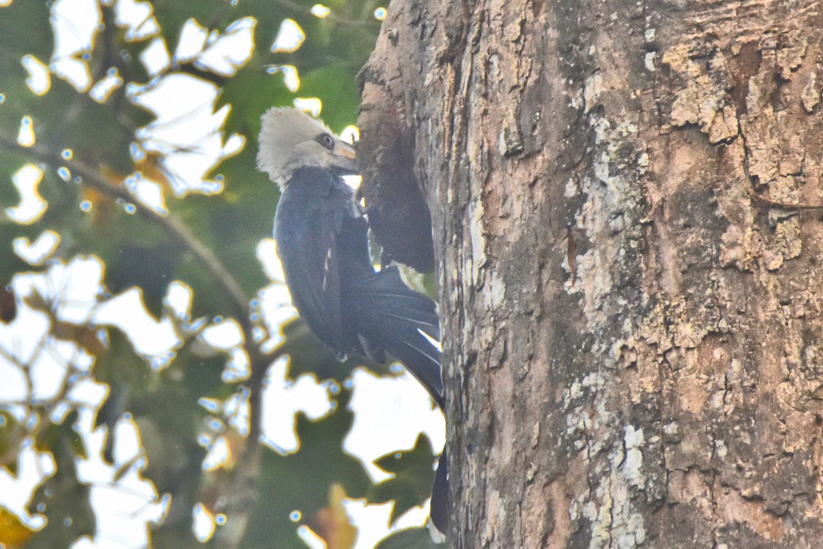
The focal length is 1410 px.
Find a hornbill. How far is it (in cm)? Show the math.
Position in the image: (343, 262)
Opposite edges: (271, 110), (445, 528)
Apparent size = √((445 − 271)² + (528 − 110)²) = 453 px
Actual size ≈ 60.0 cm
Distance from the camera = focal length × actual size / apparent size = 1410 × 60.0 / 453 = 186.8 cm
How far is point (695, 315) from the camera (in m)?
1.11
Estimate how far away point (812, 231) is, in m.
1.11
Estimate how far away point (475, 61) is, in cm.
126.2
